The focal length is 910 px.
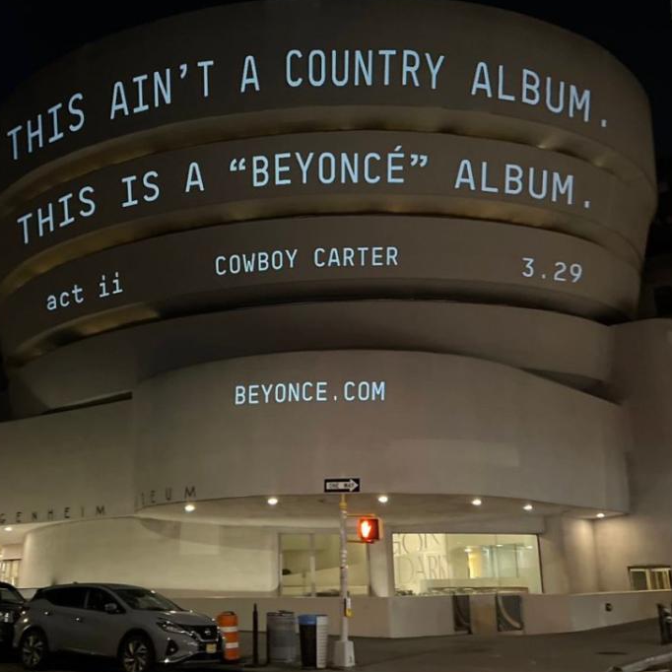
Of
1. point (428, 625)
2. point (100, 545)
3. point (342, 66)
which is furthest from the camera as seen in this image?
point (100, 545)

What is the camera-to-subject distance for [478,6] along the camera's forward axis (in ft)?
106

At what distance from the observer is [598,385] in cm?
3856

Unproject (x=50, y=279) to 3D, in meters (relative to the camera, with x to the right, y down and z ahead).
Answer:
(-11.57, -2.30, 36.51)

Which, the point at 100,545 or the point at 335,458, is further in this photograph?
the point at 100,545

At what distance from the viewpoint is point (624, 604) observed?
3079 cm

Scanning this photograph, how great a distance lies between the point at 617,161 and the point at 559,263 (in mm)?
5376

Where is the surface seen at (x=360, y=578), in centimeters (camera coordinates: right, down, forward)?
(93, 957, 3671)

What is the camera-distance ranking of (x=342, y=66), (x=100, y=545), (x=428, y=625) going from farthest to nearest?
(x=100, y=545), (x=342, y=66), (x=428, y=625)

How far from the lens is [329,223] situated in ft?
103

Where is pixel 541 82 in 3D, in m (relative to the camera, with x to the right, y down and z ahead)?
(7.45, -9.22, 33.19)

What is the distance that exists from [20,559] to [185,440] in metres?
24.1

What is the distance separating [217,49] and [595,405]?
62.7ft

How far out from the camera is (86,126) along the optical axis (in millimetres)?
33499

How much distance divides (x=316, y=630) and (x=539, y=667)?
4.65 metres

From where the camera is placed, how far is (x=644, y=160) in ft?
124

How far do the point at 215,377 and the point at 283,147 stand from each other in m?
8.26

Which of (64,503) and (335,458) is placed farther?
(64,503)

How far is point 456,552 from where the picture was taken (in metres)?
38.5

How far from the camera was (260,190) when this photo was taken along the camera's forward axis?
31285mm

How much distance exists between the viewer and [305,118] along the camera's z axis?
31459 mm

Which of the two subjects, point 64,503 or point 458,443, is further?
point 64,503

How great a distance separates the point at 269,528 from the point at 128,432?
684 cm
